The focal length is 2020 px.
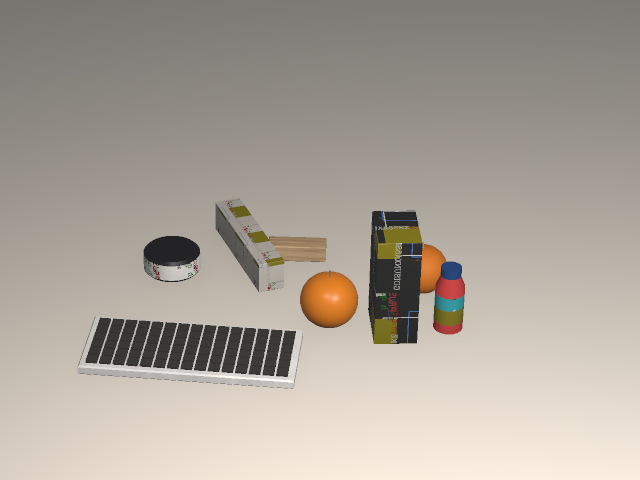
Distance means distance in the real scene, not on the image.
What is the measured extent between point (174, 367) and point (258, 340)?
5.28 inches

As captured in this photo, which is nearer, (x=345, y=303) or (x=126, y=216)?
(x=345, y=303)

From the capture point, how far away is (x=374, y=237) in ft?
9.322

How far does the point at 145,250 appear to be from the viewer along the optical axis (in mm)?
3019

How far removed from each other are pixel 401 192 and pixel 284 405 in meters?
0.623

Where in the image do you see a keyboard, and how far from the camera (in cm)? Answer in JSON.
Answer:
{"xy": [192, 352], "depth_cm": 281.8}

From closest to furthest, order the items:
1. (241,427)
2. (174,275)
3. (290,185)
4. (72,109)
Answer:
(241,427)
(174,275)
(290,185)
(72,109)

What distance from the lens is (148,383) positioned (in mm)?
2781

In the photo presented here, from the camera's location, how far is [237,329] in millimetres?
2871

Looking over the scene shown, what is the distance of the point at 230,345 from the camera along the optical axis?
2.835 m

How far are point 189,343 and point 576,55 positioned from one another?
1.198 metres

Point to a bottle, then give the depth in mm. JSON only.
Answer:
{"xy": [449, 299], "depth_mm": 2872}

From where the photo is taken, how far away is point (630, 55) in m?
3.719

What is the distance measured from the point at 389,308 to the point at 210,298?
11.35 inches

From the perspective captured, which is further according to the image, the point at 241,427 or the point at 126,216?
the point at 126,216

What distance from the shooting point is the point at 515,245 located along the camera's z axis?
3122 mm

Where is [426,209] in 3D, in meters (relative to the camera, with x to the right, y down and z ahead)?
(0.170, -0.049, 3.212)

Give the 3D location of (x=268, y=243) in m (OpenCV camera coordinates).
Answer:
(-0.077, 0.005, 3.017)

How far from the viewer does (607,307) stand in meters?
2.974
